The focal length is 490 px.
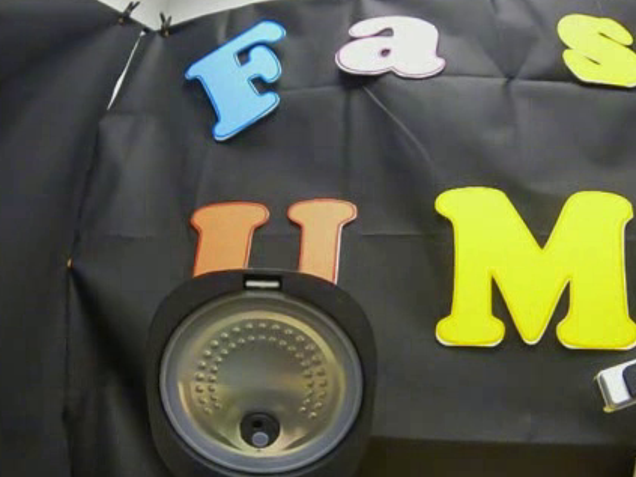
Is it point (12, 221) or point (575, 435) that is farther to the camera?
point (12, 221)

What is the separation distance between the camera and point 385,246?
2.620 feet

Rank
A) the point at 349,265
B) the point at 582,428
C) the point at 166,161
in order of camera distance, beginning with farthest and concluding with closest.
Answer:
1. the point at 166,161
2. the point at 349,265
3. the point at 582,428

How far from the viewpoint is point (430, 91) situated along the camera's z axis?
34.27 inches

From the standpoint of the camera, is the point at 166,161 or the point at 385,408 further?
the point at 166,161

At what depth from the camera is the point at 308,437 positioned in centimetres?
41.2

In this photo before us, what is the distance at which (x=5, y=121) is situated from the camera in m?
0.831

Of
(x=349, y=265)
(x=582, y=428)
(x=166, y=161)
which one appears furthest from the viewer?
(x=166, y=161)

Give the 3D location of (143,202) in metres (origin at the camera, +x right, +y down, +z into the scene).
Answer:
(-0.360, -0.100, 0.958)

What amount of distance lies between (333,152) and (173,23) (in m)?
0.811

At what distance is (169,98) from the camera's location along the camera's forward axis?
109.1 centimetres

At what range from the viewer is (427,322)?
0.729 metres

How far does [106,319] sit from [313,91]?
2.207ft

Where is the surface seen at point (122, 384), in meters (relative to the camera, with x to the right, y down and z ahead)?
(-0.380, 0.301, 0.822)

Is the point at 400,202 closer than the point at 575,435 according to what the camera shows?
No

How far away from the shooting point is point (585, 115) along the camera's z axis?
0.750m

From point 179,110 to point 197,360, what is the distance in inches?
32.97

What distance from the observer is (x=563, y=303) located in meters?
0.671

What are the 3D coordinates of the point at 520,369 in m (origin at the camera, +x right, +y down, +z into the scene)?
(0.316, 0.214, 0.662)

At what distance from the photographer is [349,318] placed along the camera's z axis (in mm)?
411

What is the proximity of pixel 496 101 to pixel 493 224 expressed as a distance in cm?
28.3

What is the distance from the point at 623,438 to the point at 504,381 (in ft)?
0.757
